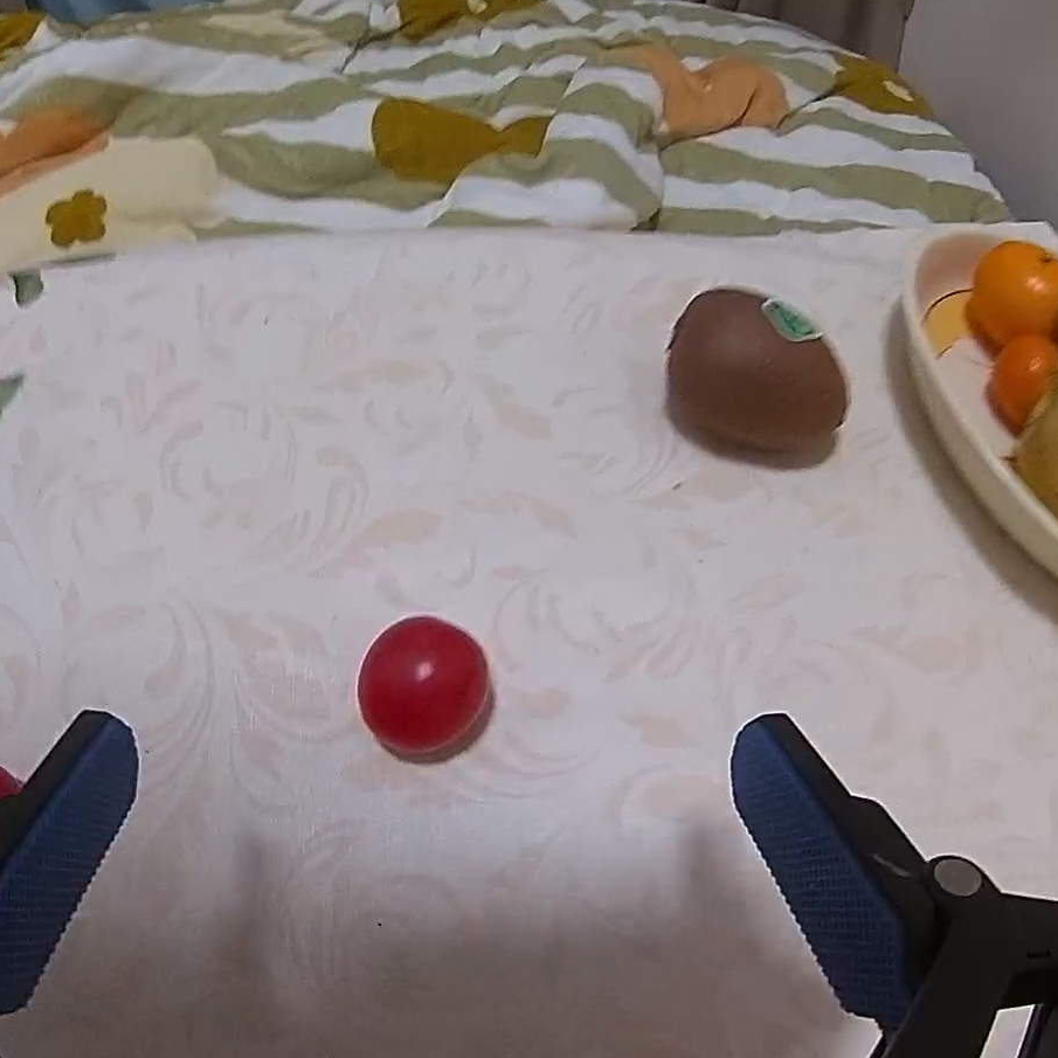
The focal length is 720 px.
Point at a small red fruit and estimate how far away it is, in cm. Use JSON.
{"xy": [426, 687], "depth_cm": 16.3}
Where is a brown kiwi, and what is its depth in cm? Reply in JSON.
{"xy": [756, 389], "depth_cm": 19.8}
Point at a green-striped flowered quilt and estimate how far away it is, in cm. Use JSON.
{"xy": [219, 109], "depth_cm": 69.3}
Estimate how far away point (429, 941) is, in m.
0.15
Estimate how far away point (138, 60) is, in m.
0.67
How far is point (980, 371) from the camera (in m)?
0.23
